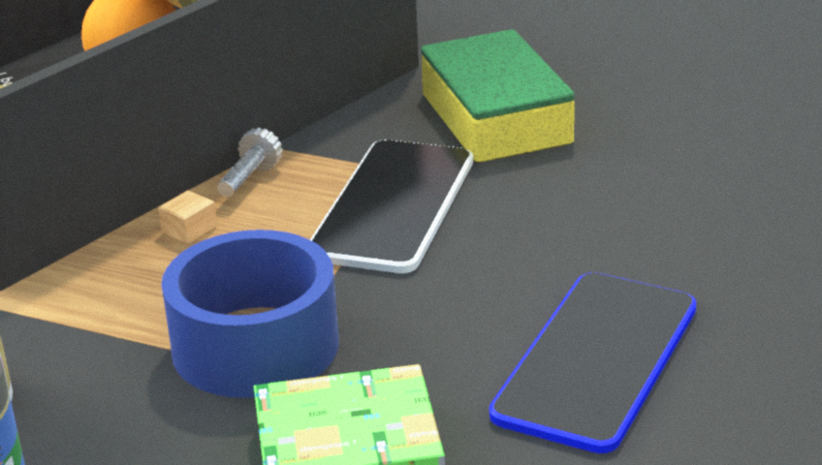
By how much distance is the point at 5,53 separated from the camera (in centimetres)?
121.5

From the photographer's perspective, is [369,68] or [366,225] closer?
[366,225]

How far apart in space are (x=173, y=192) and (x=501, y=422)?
1.046 feet

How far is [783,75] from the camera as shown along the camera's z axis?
1159 millimetres

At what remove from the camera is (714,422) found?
830 millimetres

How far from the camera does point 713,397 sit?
0.847 meters

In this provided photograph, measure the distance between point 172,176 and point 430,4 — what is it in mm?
339

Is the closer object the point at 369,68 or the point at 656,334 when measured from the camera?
the point at 656,334

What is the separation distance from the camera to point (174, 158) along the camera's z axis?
1.034 meters

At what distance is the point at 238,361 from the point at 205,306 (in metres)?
0.076

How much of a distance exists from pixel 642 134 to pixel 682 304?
216 mm

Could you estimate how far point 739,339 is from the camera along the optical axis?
2.920 ft

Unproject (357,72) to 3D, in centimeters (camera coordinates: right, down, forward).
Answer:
(-3.8, -11.5, 114.3)

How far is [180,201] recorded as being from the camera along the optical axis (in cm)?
100.3

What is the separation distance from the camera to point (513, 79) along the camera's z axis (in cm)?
108.5

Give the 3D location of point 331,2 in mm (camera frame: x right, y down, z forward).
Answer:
(-54, -158, 1098)

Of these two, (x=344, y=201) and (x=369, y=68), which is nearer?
(x=344, y=201)

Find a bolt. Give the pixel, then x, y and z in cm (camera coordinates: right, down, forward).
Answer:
(253, 158), at (-10.3, -4.9, 104.8)
